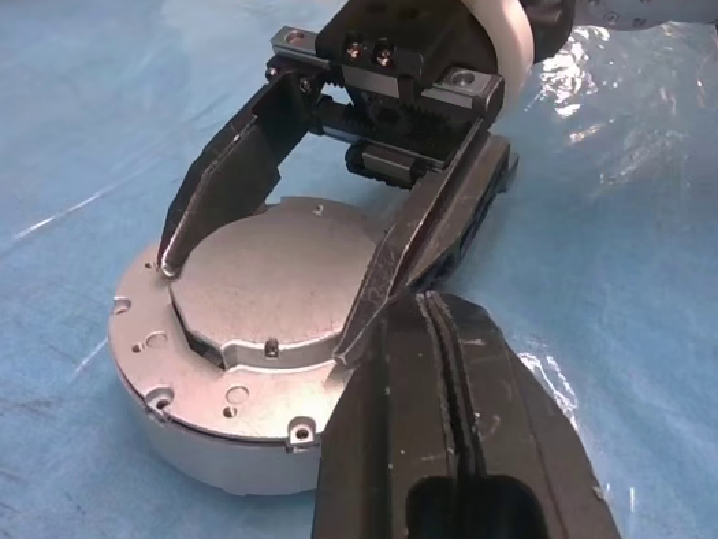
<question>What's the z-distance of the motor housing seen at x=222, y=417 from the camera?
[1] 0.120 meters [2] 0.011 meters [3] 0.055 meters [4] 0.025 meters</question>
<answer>1</answer>
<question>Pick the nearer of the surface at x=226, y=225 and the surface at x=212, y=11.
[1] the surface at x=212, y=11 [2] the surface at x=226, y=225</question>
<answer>2</answer>
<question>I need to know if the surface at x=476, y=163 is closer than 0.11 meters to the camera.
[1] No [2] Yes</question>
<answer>1</answer>
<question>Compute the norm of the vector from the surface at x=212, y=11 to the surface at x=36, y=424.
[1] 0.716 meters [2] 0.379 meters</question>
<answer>2</answer>
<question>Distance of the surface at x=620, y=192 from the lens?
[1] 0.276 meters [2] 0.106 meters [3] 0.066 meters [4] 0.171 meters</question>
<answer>1</answer>
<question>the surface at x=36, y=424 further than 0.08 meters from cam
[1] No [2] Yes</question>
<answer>2</answer>
